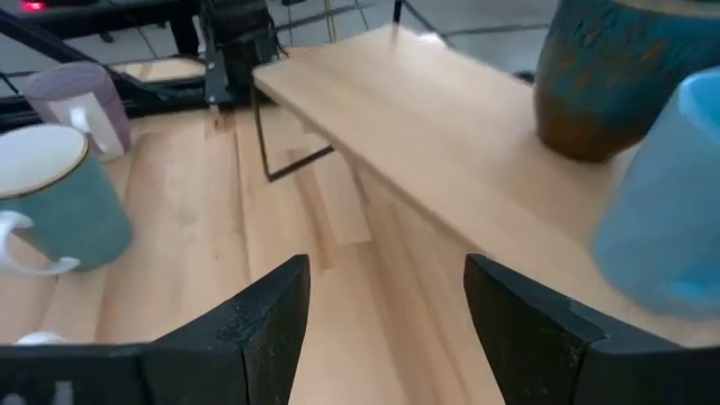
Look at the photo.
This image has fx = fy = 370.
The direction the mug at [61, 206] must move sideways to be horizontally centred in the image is right.
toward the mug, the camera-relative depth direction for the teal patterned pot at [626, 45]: farther
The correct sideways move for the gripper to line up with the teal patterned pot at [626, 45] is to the right.
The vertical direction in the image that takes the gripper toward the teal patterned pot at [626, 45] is up.
